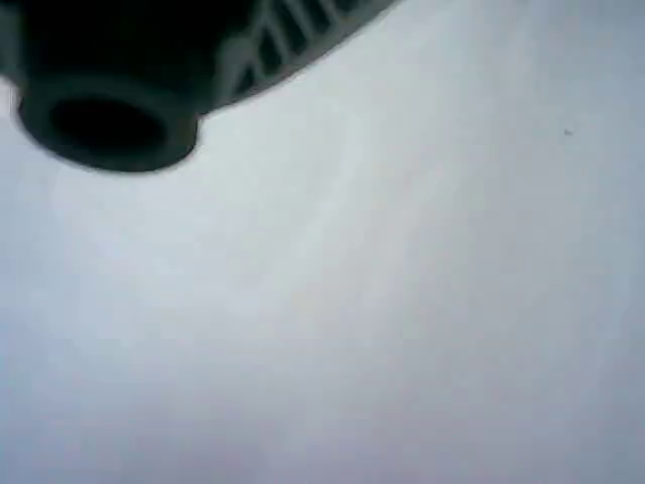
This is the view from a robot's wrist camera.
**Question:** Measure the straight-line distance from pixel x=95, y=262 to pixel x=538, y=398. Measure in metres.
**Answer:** 0.247 m

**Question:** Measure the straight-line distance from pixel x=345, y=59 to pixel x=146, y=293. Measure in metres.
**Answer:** 0.155 m

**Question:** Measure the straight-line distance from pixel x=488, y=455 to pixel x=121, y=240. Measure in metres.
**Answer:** 0.229 m

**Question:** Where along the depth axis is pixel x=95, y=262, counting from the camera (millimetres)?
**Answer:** 234 mm

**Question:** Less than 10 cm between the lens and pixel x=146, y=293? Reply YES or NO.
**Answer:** NO

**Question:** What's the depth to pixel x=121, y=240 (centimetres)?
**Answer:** 23.3 cm

